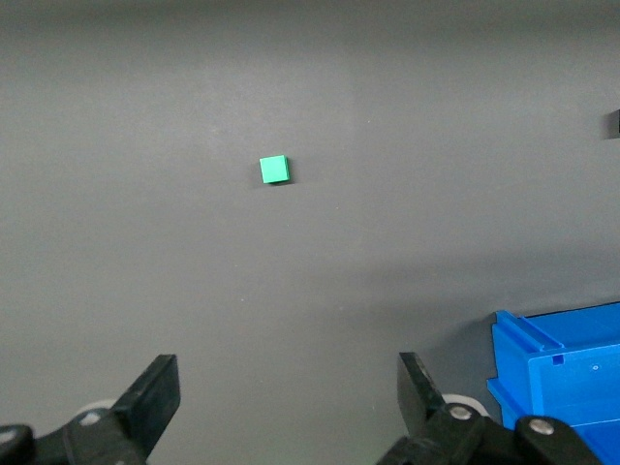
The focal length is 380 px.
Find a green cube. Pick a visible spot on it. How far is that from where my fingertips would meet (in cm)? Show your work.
Where the fingertips would meet: pixel (289, 378), depth ≈ 16.4 cm
Green cube: pixel (274, 167), depth ≈ 54.6 cm
Forward = object depth - fingertip depth = 54.6 - 16.4 = 38.2 cm
Right of the fingertips ≈ -4.5 cm
Down from the fingertips ≈ -16.3 cm
Total distance = sqrt(forward^2 + right^2 + down^2) = sqrt(38.2^2 + (-4.5)^2 + (-16.3)^2) = 41.8 cm
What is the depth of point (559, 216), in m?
0.570
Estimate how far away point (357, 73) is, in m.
0.545
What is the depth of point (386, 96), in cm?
54.9
